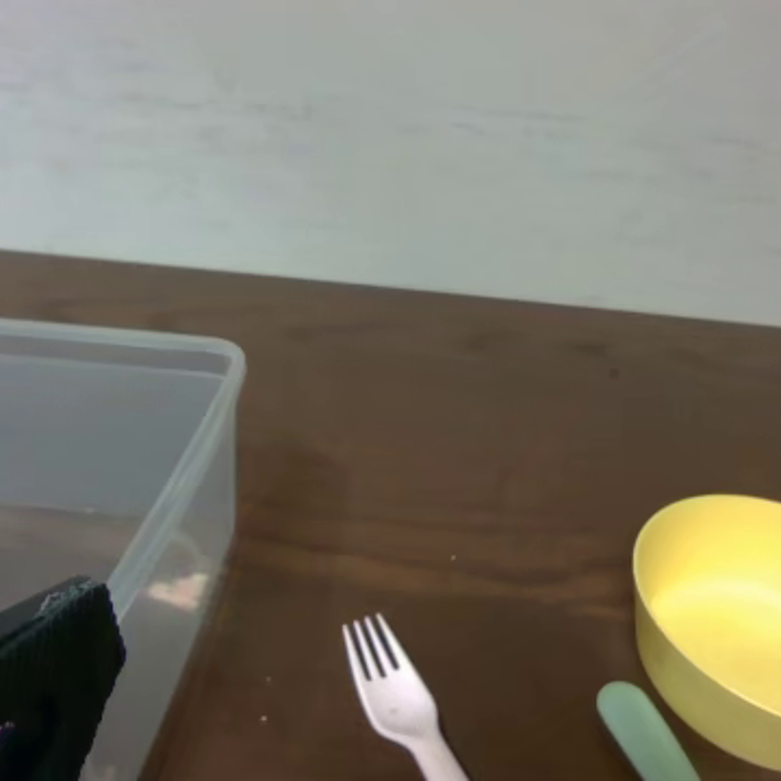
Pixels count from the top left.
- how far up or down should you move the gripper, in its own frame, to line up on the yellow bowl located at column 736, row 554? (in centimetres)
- 13.9 cm down.
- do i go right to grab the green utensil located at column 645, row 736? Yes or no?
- Yes
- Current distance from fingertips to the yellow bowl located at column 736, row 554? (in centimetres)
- About 28.0 cm.
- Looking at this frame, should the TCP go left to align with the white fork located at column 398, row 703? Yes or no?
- Yes
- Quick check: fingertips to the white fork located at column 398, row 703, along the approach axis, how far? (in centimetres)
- 12.5 cm.
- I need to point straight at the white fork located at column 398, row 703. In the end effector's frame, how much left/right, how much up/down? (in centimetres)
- 1.8 cm left, 15.4 cm down.
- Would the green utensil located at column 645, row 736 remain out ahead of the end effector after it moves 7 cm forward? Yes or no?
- Yes
